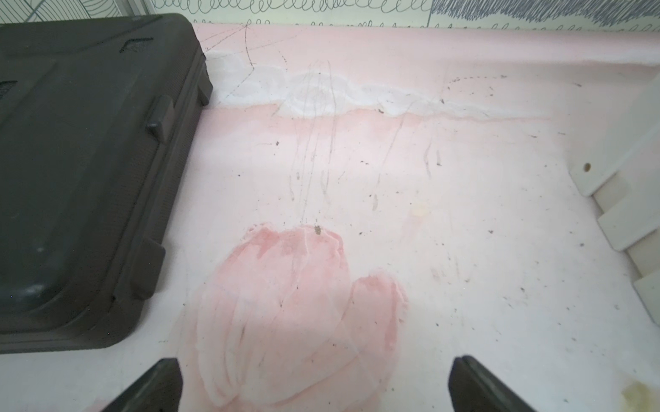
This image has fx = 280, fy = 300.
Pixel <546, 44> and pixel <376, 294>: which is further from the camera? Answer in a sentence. Comparing pixel <546, 44> with pixel <376, 294>, the object at greater depth is pixel <546, 44>.
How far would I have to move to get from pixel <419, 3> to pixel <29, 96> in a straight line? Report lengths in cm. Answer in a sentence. The direct distance between pixel <419, 3> and pixel <29, 96> works out to 39.4 centimetres.
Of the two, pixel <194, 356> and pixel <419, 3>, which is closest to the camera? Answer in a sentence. When pixel <194, 356> and pixel <419, 3> are compared by distance to the camera, the closer is pixel <194, 356>.
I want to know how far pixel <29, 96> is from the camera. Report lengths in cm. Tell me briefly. The range from the camera to pixel <29, 96> is 16.0 centimetres.
